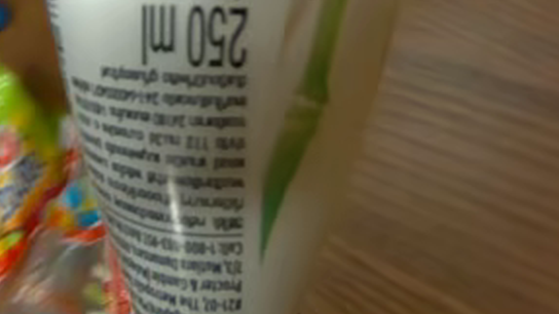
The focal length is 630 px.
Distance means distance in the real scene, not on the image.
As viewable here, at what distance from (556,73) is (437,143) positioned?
6.8 cm

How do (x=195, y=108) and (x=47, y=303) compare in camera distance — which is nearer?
(x=195, y=108)

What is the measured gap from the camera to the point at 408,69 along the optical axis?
1.104 feet

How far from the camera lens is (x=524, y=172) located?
0.334 metres

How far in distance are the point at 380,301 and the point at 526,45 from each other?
0.151 meters

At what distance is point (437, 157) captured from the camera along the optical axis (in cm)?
33.7

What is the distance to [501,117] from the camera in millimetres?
334

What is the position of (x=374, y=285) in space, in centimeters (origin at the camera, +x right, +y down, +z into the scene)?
(4.8, 6.6, 34.3)

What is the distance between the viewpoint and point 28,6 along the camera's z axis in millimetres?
352

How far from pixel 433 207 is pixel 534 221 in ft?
0.162

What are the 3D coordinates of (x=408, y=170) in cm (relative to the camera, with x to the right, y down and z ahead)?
(6.6, 0.6, 33.9)

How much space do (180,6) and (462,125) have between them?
29.8 centimetres

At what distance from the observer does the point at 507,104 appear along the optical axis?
333 mm

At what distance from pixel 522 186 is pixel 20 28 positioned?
0.946ft

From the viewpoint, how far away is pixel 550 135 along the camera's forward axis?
0.333 meters

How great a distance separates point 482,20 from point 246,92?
0.988 feet

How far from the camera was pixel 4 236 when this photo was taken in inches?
12.09

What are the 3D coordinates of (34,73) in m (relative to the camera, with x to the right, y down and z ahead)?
(-0.143, -0.049, 0.353)

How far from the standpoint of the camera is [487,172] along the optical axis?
33.6 cm
